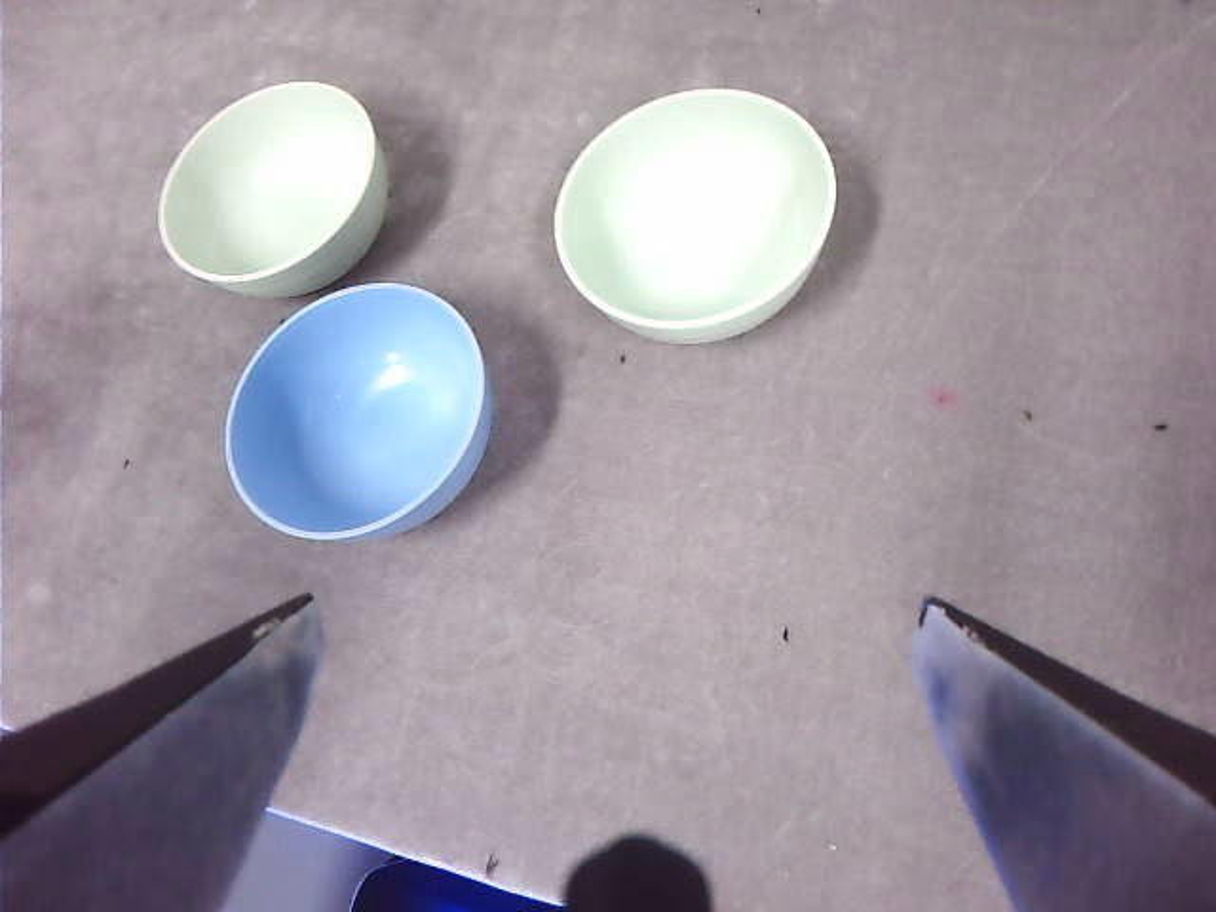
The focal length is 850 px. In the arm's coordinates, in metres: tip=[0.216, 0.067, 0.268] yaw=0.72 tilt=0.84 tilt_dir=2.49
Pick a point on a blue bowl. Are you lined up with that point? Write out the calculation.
Blue bowl: pixel (356, 432)
Where the gripper would land if it went straight down: (746, 776)
Gap right in the picture ≈ -0.202 m
Gap up in the picture ≈ 0.178 m
Picture right, in the arm's axes = (cos(yaw), sin(yaw)) = (cos(0.72), sin(0.72)) = (0.752, 0.659)
Picture up, in the arm's axes = (-sin(yaw), cos(yaw)) = (-0.659, 0.752)
Move = gap right × picture right + gap up × picture up = -0.202 × (0.752, 0.659) + 0.178 × (-0.659, 0.752) = (-0.269, 0.001) m
Target = tip + move = (0.216, 0.067) + (-0.269, 0.001) = (-0.053, 0.068) m
Length of the move = √((-0.269)² + 0.001²) = 0.269 m
Lined up (within 0.02 m)? 0.269 ≥ 0.02, so no
